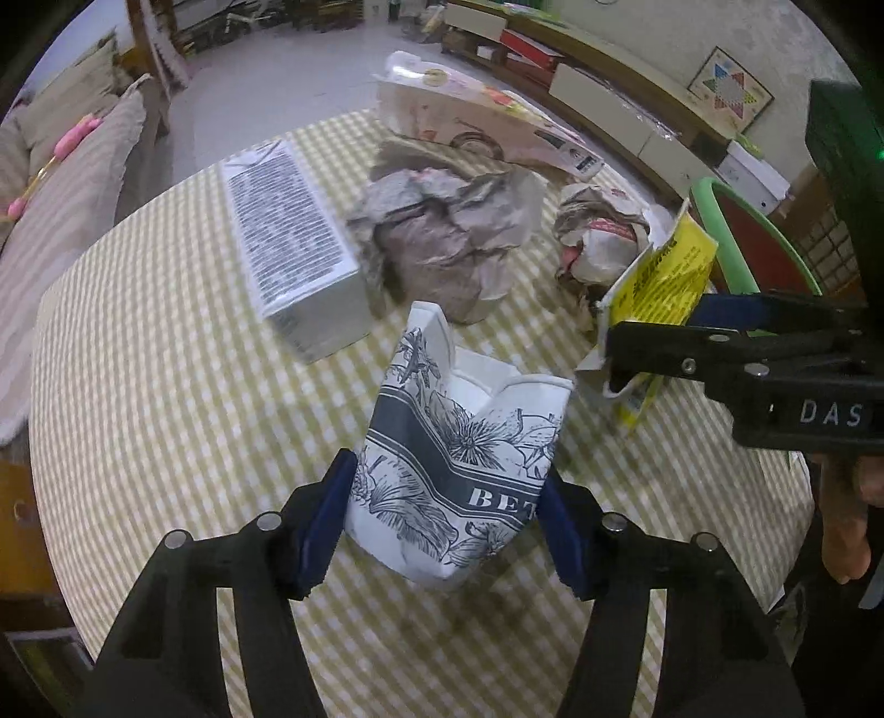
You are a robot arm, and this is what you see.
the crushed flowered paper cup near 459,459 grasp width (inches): 2.2
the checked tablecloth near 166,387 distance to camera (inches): 5.1
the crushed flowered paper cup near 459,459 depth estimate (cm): 10.6
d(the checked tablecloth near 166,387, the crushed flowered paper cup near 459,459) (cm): 14.9
